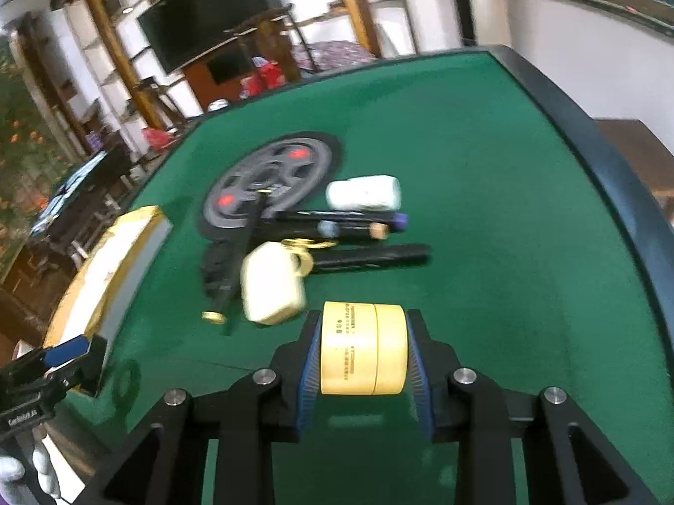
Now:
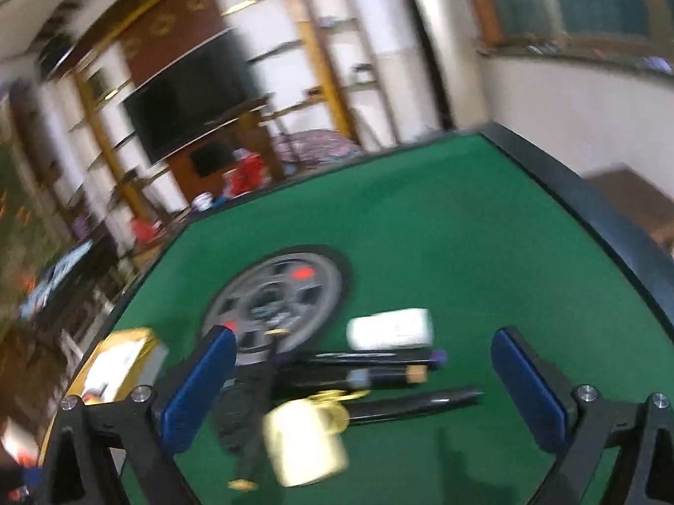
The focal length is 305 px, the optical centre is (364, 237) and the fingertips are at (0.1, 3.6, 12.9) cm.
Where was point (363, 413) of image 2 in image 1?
[326, 260]
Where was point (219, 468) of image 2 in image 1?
[197, 308]
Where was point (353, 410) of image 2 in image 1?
[318, 257]
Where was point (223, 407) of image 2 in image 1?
[210, 258]
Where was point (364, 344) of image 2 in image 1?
[338, 204]
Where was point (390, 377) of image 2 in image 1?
[355, 231]
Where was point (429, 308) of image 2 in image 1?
[398, 178]
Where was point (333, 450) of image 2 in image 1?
[296, 291]
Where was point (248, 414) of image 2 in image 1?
[228, 259]
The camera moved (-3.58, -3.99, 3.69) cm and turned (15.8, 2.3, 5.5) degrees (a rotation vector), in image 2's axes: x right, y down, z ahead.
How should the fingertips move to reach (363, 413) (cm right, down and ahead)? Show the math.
In image 1: (326, 260)
Lens distortion: too large to triangulate
Estimated depth ≈ 19.8 cm
Right of the camera ≈ 0.0 cm
Down from the camera ≈ 13.0 cm
From the fingertips = (right, down, depth) - fingertips = (0.0, 13.0, 19.8) - (0.1, 3.6, 12.9) = (-0.1, 9.4, 6.9) cm
Between the fingers? no
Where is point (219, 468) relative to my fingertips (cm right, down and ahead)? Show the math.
In image 1: (197, 308)
Lens distortion: too large to triangulate
Estimated depth ≈ 18.6 cm
Right of the camera ≈ -12.7 cm
Down from the camera ≈ 20.2 cm
From the fingertips = (right, down, depth) - fingertips = (-12.7, 20.2, 18.6) - (0.1, 3.6, 12.9) = (-12.8, 16.6, 5.7) cm
Between the fingers? no
